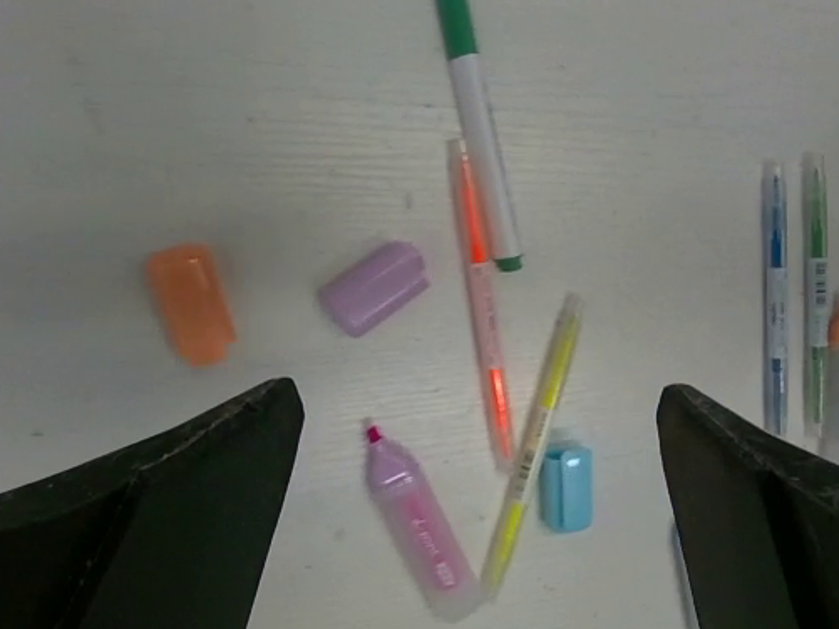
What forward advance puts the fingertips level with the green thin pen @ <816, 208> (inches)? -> 7.3 in
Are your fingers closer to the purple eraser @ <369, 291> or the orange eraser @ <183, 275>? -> the purple eraser
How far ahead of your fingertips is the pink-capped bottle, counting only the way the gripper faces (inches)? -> 1.7 in
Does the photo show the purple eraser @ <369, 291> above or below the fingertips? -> above
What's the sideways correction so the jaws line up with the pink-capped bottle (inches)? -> left 1.5 in
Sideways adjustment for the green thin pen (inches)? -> right 6.7 in
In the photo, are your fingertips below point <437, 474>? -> no
